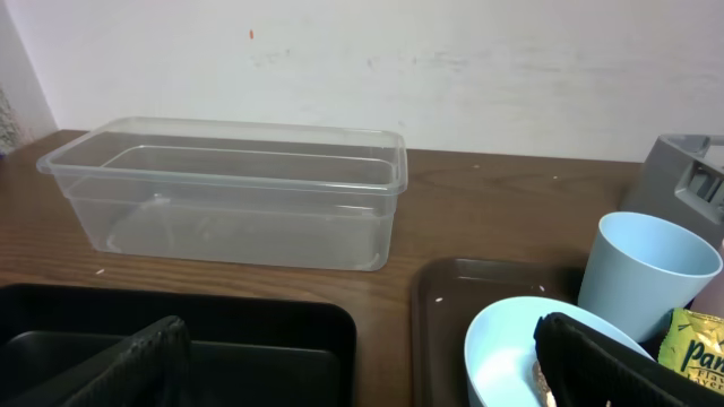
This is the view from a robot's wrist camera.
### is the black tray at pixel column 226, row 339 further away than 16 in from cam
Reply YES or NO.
NO

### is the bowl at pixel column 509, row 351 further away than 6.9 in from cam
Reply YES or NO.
YES

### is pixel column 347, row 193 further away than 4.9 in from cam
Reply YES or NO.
YES

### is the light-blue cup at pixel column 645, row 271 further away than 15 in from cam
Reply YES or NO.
NO

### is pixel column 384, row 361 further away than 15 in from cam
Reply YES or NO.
NO

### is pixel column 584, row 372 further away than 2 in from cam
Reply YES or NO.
YES

